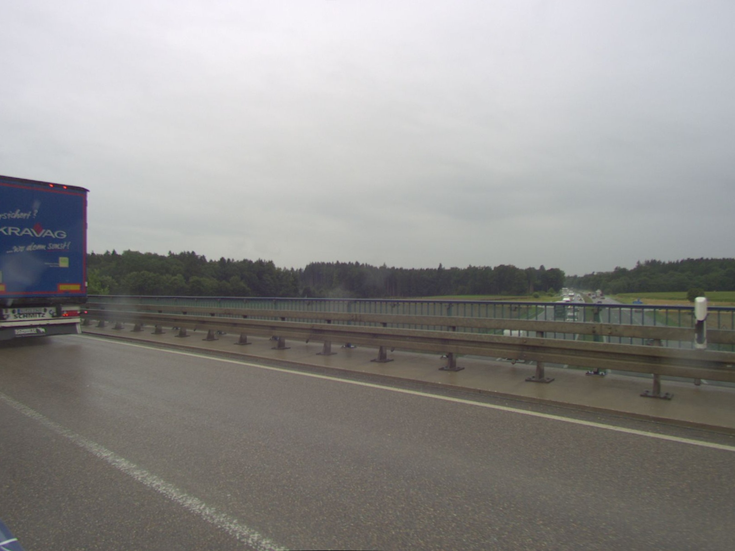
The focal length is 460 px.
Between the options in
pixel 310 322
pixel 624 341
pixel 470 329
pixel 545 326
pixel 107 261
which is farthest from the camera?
pixel 107 261

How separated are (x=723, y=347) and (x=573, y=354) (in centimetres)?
144

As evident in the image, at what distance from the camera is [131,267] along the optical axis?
11286mm

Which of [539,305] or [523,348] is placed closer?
[523,348]

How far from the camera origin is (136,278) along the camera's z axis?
11148 mm

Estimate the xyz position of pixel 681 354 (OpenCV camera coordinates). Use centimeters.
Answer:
(346, 85, 533)

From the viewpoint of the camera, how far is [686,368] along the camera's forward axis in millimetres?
5265

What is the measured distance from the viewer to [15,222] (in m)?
9.40

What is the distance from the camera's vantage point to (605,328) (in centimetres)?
598

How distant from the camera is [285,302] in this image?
10.9 metres

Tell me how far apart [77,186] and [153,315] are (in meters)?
5.12

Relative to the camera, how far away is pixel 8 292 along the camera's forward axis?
30.6ft

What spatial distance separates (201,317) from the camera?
11004 mm

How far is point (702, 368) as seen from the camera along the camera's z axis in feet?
17.1

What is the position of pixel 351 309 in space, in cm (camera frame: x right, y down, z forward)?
(-34, 70, 953)

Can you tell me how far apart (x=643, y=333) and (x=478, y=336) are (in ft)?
6.48

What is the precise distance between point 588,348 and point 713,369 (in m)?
1.18

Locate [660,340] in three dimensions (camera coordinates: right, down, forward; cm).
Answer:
(385, 84, 635)

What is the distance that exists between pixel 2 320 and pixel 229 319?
4.80 metres

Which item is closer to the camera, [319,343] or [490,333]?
[490,333]

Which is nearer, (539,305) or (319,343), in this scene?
(539,305)

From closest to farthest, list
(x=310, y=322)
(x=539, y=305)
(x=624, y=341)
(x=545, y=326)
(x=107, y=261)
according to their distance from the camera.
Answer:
(x=624, y=341), (x=545, y=326), (x=539, y=305), (x=310, y=322), (x=107, y=261)

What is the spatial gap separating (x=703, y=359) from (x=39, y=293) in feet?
39.0
